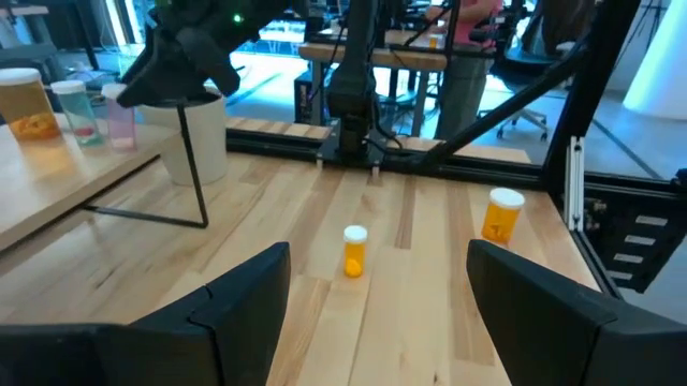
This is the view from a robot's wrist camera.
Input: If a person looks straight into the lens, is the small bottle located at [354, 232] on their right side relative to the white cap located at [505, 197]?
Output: yes
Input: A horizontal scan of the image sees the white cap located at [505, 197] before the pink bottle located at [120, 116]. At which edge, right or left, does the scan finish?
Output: left
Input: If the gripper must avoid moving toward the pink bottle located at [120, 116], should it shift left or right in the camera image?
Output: right
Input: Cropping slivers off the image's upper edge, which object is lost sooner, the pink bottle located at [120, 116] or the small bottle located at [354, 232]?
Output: the pink bottle
